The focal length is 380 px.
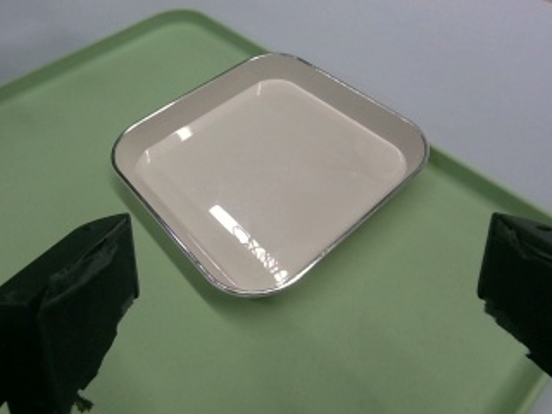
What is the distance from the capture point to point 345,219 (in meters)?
0.208

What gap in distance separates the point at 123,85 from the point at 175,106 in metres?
0.079

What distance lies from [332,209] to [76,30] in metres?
0.316

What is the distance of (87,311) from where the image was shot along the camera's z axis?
69 mm

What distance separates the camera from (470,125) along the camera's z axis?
24.8cm

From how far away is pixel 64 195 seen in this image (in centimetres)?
23.5

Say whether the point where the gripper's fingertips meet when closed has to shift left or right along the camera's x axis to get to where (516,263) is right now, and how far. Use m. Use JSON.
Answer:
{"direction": "right", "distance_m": 0.044}

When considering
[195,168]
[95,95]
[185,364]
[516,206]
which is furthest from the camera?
[95,95]

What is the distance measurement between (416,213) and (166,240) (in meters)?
0.140

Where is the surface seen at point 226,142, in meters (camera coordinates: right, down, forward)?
(-0.033, -0.043, 0.250)

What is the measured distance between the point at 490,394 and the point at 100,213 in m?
0.220

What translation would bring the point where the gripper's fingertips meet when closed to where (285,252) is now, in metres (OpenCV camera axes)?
(-0.004, 0.016, 0.087)

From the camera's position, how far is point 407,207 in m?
0.209

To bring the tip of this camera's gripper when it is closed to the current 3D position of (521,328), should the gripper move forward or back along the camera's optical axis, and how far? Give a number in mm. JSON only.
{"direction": "back", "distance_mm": 31}

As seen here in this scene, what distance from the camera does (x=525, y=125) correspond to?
0.245 m

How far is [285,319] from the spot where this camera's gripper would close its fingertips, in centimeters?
8.0

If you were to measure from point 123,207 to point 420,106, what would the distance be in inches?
8.23

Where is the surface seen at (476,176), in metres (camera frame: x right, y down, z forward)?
(0.112, -0.017, 0.209)

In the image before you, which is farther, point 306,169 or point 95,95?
point 95,95

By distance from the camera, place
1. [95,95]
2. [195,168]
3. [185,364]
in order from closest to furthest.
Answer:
[185,364]
[195,168]
[95,95]

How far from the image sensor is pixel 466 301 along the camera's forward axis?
0.176 meters

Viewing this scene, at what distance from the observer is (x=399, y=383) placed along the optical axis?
0.521 ft

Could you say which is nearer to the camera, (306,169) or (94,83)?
(306,169)

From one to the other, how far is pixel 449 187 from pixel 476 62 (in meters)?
0.134

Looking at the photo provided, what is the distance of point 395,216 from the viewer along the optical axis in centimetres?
20.6

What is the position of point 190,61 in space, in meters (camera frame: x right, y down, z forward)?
(-0.071, -0.120, 0.308)

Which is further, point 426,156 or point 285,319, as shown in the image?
point 426,156
